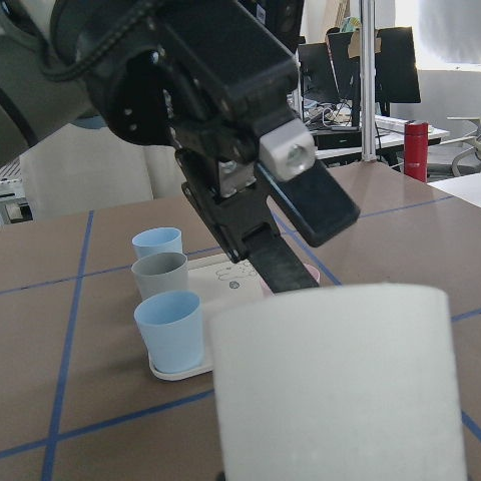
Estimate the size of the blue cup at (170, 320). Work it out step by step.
Real size ≈ 9.6 cm
Endpoints: (162, 293), (187, 369)
Apparent size = √((187 − 162)² + (369 − 293)²) = 80 px
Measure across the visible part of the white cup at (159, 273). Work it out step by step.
Real size ≈ 6.8 cm
Endpoints: (135, 279), (186, 268)
Apparent size = √((186 − 135)² + (279 − 268)²) = 52 px
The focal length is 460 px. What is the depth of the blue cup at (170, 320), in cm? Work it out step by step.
Depth = focal length × real size ÷ apparent size = 460 × 9.6 ÷ 80 = 55.2 cm
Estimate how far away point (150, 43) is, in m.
0.201
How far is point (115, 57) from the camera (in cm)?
20.6
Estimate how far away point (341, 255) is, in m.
0.829
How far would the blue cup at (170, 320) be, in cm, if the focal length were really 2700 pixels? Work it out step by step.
Depth = focal length × real size ÷ apparent size = 2700 × 9.6 ÷ 80 = 324.0 cm
